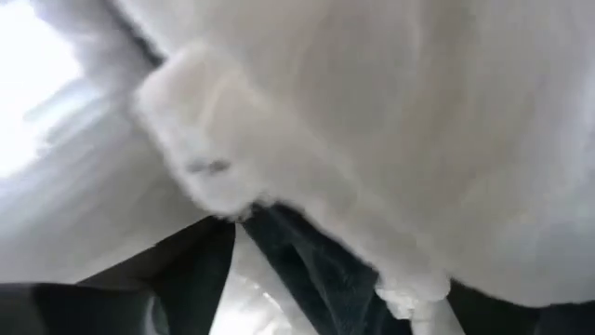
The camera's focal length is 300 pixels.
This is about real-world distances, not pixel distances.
distance between the spot at pixel (252, 235) and the spot at pixel (33, 304) = 8.8 cm.
depth reading for the spot at pixel (211, 41) = 10.3 cm.
the spot at pixel (270, 292) depth from viewpoint = 13.2 cm.
